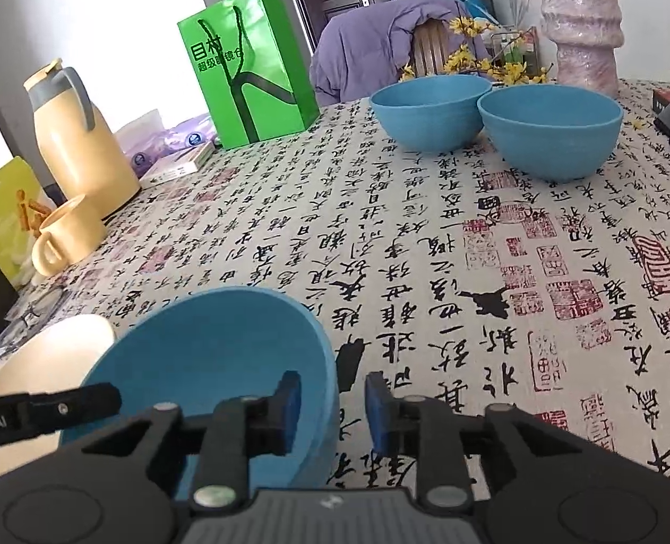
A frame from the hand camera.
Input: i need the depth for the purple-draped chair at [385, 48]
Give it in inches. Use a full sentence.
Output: Relative to the camera, the purple-draped chair at [385, 48] sits at a depth of 44.7 in.
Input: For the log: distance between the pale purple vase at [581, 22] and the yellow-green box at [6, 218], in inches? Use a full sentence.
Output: The distance of the pale purple vase at [581, 22] from the yellow-green box at [6, 218] is about 40.5 in.
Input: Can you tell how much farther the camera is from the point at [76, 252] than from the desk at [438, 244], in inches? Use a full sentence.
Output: Subtracting the depth of the desk at [438, 244] from that of the point at [76, 252] gives 8.1 in.
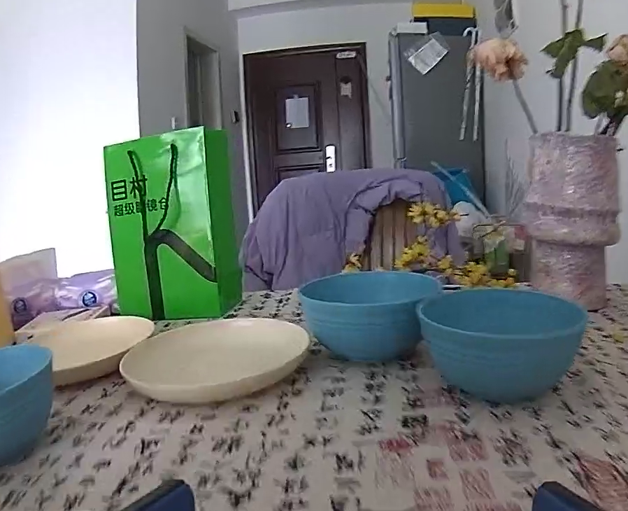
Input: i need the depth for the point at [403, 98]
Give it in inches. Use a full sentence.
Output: Relative to the camera, the point at [403, 98] sits at a depth of 128.3 in.
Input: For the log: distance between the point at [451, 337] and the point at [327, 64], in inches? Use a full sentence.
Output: The distance of the point at [451, 337] from the point at [327, 64] is about 199.8 in.
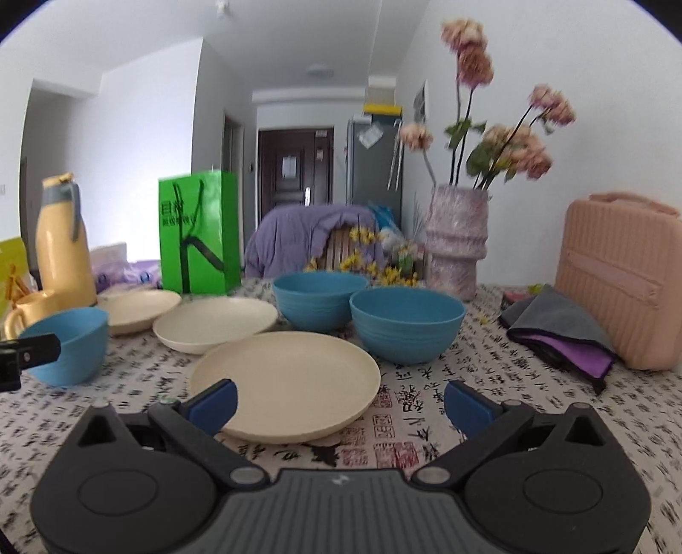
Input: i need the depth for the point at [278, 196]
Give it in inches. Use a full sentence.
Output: Relative to the camera, the point at [278, 196] sits at a depth of 192.7 in.
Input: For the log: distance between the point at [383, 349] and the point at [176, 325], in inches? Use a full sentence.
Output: The distance of the point at [383, 349] from the point at [176, 325] is about 13.5 in.
